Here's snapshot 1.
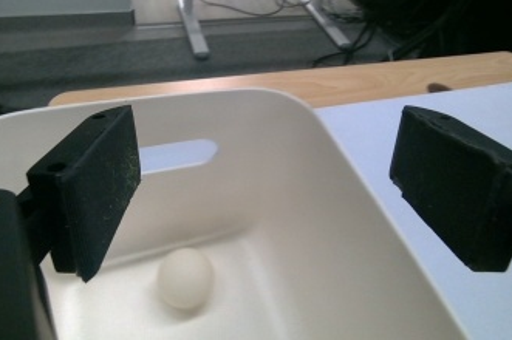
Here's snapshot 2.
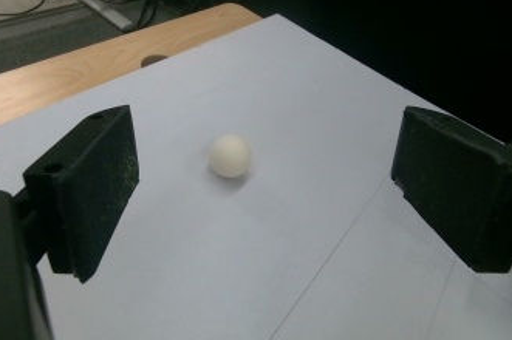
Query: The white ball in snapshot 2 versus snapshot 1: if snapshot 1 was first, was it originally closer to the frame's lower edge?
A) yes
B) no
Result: A
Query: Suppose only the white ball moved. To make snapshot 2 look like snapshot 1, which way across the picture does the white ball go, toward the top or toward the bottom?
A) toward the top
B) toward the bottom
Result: B
